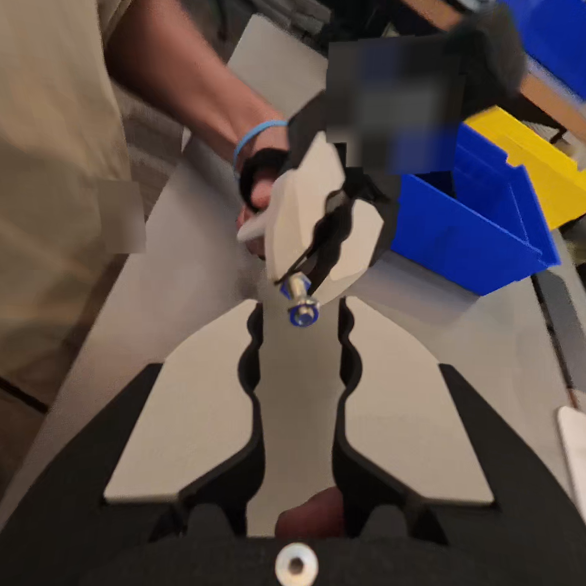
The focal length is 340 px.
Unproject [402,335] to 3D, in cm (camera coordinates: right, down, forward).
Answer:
(3.4, 1.4, 10.4)

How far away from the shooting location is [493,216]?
547mm

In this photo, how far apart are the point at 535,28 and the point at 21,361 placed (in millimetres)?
1047

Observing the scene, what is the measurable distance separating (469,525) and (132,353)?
24.2cm

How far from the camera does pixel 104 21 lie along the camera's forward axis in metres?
0.306

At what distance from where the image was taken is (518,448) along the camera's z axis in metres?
0.067

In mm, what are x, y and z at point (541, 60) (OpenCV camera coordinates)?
(546, -496, 802)

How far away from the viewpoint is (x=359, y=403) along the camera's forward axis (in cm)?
7.8

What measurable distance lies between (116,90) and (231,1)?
1.328m

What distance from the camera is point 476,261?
17.26 inches

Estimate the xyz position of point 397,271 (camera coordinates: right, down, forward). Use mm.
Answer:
(134, -22, 439)

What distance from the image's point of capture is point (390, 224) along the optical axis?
232 mm

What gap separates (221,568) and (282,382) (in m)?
0.244

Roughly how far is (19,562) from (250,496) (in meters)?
0.040

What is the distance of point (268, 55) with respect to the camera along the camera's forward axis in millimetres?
585

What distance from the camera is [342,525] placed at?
13.7 cm

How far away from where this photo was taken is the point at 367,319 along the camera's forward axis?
4.41 inches
